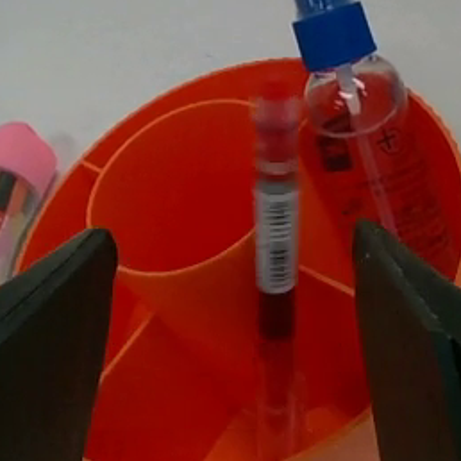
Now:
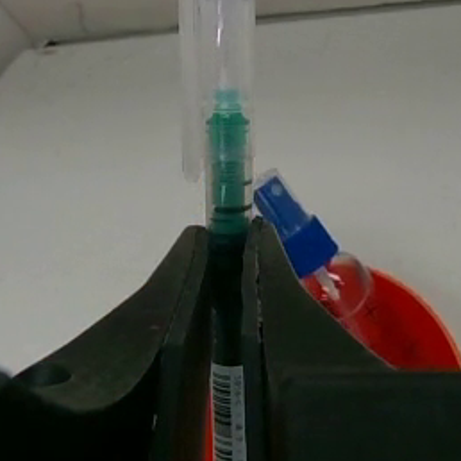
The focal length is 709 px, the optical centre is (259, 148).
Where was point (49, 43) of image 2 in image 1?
out of view
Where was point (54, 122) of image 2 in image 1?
out of view
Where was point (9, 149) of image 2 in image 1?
out of view
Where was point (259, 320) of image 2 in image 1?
on the gripper
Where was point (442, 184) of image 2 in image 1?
out of view
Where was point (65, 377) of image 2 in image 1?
on the gripper
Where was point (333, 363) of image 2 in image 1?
on the gripper
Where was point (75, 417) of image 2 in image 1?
on the gripper
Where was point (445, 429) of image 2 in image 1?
on the gripper
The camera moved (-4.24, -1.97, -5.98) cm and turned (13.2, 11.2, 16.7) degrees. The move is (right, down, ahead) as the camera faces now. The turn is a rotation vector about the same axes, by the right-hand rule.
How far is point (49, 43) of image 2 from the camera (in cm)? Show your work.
Match in image 1: out of view, so can't triangulate
Depth ≈ 88.2 cm
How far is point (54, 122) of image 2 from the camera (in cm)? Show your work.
Match in image 1: out of view, so can't triangulate
Depth ≈ 69.1 cm
